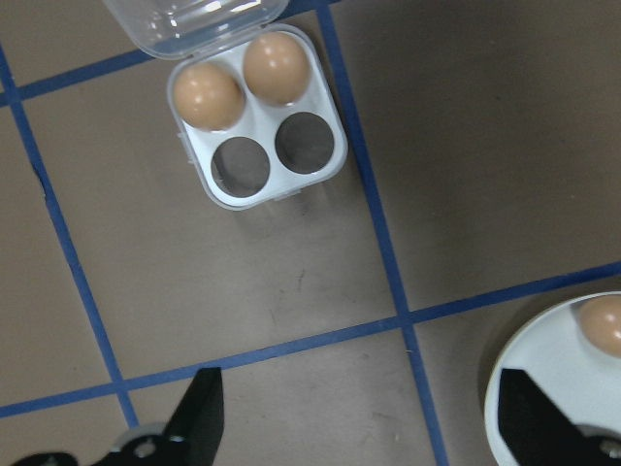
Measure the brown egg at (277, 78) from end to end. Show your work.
Physical size ≈ 4.2 cm
Opposite edges: (277, 32), (277, 105)
Size in the image = 105 - 32 = 73 px
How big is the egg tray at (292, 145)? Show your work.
Physical size ≈ 10.0 cm
Opposite edges: (229, 46), (288, 194)
Size in the image = √((288 - 229)² + (194 - 46)²) = 159 px
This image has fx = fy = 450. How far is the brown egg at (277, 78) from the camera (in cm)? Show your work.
Distance from the camera = focal length × physical size / size in the image = 450 × 4.2 / 73 = 25.9 cm
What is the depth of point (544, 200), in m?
0.323
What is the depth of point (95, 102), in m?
0.326
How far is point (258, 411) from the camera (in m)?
0.360
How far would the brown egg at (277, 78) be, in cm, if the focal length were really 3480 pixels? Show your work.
Distance from the camera = focal length × physical size / size in the image = 3480 × 4.2 / 73 = 200.2 cm
